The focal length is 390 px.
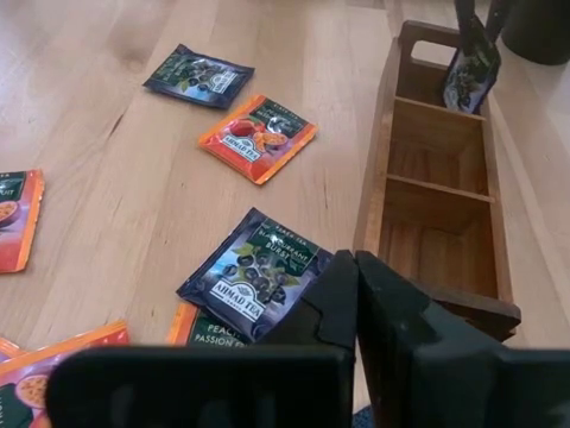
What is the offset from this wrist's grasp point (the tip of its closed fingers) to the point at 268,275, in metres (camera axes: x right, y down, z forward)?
(-0.028, 0.019, 0.130)

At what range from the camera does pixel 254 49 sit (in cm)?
38.3

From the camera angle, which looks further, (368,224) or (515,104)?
(515,104)

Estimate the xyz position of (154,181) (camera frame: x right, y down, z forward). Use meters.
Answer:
(-0.091, -0.023, 0.280)

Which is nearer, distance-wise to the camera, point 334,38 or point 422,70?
point 422,70

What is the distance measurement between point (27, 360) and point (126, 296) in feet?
0.174

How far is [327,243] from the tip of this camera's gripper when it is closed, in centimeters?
15.1

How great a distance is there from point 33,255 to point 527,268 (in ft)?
1.042

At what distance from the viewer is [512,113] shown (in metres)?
0.351

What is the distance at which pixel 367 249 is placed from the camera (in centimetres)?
20.1

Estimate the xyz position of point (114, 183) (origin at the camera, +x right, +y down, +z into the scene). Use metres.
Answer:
(-0.118, -0.021, 0.277)

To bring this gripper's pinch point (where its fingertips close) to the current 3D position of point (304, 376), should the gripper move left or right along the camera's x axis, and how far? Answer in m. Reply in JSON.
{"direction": "left", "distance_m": 0.016}

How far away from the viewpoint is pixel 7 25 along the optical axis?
0.378 m

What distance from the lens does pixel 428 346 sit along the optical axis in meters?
0.059

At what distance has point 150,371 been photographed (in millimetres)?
36

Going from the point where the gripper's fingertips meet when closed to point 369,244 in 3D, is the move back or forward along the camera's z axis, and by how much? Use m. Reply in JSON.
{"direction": "forward", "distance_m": 0.095}

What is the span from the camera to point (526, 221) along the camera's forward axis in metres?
0.278

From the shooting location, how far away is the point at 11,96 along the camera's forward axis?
1.057 ft

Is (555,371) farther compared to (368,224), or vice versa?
(368,224)

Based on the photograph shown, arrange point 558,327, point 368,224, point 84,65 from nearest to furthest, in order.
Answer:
point 368,224 → point 558,327 → point 84,65

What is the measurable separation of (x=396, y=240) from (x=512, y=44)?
1.025 feet

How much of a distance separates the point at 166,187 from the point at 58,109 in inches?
4.75

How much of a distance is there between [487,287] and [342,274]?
0.488 ft

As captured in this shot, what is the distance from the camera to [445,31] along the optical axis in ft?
1.022

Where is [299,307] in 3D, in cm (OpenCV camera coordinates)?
(0.3, 1.8, 7.5)

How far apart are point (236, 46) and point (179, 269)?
0.800 feet

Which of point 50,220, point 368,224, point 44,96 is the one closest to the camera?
point 368,224
